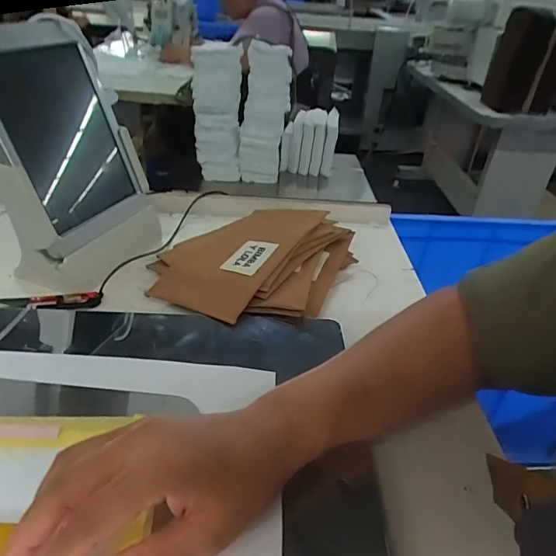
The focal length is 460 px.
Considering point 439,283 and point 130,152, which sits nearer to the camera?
point 130,152

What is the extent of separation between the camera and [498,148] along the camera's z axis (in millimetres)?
1832

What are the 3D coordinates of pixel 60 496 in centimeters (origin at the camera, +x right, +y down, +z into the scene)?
(-10.8, 10.9, 22.7)

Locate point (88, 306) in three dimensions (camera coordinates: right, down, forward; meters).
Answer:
(-0.192, 0.029, 0.461)

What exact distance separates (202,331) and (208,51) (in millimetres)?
1235

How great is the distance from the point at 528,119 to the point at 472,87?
0.45 m

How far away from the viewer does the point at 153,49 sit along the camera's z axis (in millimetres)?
2061

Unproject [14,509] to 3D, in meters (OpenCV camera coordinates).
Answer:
(-0.159, 0.139, 0.275)

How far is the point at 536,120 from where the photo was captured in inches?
66.90

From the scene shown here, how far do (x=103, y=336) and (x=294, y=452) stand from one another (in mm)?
242

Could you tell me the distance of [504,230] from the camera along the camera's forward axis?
0.79 metres

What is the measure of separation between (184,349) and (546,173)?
2267mm

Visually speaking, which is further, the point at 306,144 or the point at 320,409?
the point at 306,144

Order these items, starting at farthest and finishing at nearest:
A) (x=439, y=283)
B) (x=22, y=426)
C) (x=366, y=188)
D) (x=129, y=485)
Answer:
(x=366, y=188) → (x=439, y=283) → (x=22, y=426) → (x=129, y=485)

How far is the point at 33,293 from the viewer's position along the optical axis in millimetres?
485

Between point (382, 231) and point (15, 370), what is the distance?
0.48m

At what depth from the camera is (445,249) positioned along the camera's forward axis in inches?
31.52

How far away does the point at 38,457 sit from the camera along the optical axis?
0.30m

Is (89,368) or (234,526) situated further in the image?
(89,368)

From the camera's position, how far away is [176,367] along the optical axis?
0.38m

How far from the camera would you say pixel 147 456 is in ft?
0.76

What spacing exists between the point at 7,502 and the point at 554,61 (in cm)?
204.2

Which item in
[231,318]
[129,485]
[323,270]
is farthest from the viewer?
[323,270]
